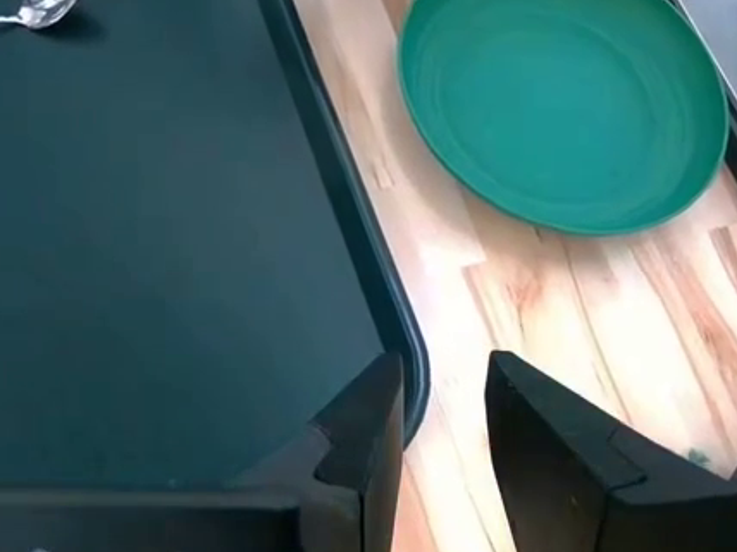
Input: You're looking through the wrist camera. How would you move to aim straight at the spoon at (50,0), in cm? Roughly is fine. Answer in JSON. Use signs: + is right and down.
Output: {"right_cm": -26, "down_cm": -11}
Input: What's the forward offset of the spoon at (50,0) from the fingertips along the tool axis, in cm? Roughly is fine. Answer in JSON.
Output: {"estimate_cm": 35}
